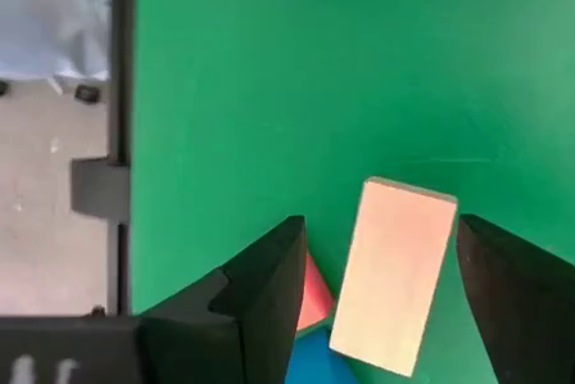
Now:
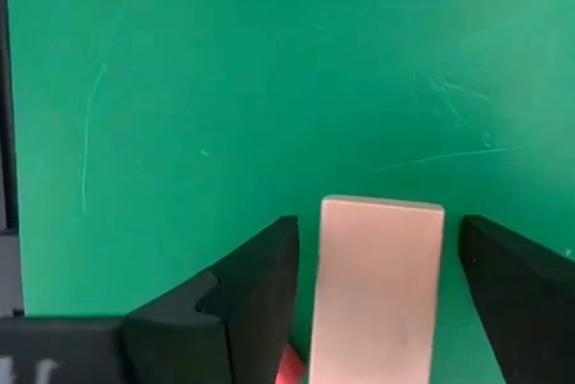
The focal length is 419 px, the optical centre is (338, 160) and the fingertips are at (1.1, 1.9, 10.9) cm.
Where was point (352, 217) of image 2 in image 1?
[385, 198]
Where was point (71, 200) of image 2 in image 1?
[172, 155]
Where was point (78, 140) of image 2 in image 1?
[184, 112]
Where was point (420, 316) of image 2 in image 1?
[425, 282]
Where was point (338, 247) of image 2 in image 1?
[371, 220]
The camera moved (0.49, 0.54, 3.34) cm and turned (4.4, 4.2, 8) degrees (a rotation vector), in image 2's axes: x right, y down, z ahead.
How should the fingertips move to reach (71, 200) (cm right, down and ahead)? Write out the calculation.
In image 1: (172, 155)
Lens distortion: small
Corrected for the turn = (172, 155) rotated by (-4.4, -4.2, -8) degrees = (138, 214)
Disparity in x = 138 - 71 = 67 px
Pixels from centre = 138 - 338 = -200 px
Depth = (focal length * move right - pixels from centre * move ahead) / disparity = (419 * 0.49 - (-200) * 3.34) / 67 = (205.31 - (-668)) / 67 = 873.31 / 67 = 13.0 cm
Right of the camera = (x - centre x) * depth / focal length = (71 - 338) * 13.0 / 419 = -8.3 cm
Down from the camera = (y - centre y) * depth / focal length = (200 - 160) * 13.0 / 419 = 1.2 cm
From the fingertips = (right, down, depth) - fingertips = (-8.3, 1.2, 13.0) - (1.1, 1.9, 10.9) = (-9.4, -0.7, 2.1) cm
Would closing now pinch that exact spot? no
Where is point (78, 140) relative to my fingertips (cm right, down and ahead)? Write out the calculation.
In image 1: (184, 112)
Lens distortion: small
Corrected for the turn = (184, 112) rotated by (-4.4, -4.2, -8) degrees = (146, 168)
Disparity in x = 146 - 78 = 68 px
Pixels from centre = 146 - 338 = -192 px
Depth = (focal length * move right - pixels from centre * move ahead) / disparity = (419 * 0.49 - (-192) * 3.34) / 68 = (205.31 - (-641.28)) / 68 = 846.59 / 68 = 12.4 cm
Right of the camera = (x - centre x) * depth / focal length = (78 - 338) * 12.4 / 419 = -7.7 cm
Down from the camera = (y - centre y) * depth / focal length = (140 - 160) * 12.4 / 419 = -0.6 cm
From the fingertips = (right, down, depth) - fingertips = (-7.7, -0.6, 12.4) - (1.1, 1.9, 10.9) = (-8.8, -2.5, 1.5) cm
Would closing now pinch that exact spot? no
